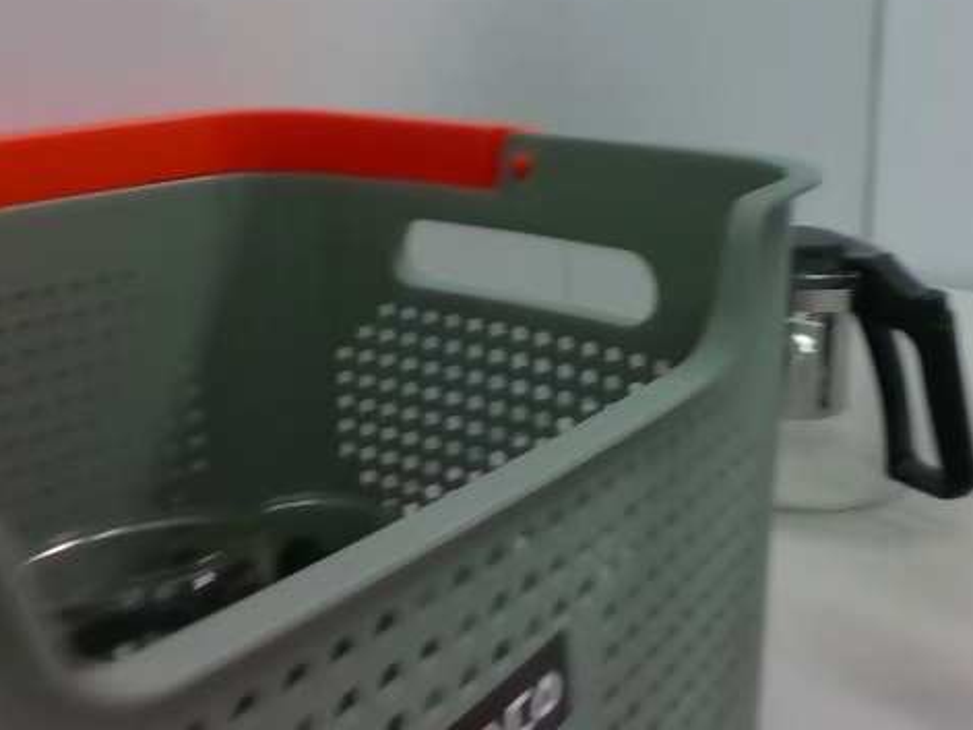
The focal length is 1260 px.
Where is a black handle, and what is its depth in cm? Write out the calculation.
Location: (891, 300)
Edges: (888, 254), (943, 496)
Size in pixels = √((943 − 888)² + (496 − 254)²) = 248 px
Real size ≈ 10.7 cm
Distance from the camera = focal length × real size / size in pixels = 1260 × 10.7 / 248 = 54.4 cm
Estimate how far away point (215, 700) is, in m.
0.189
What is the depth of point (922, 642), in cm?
47.2
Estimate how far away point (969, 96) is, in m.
0.908
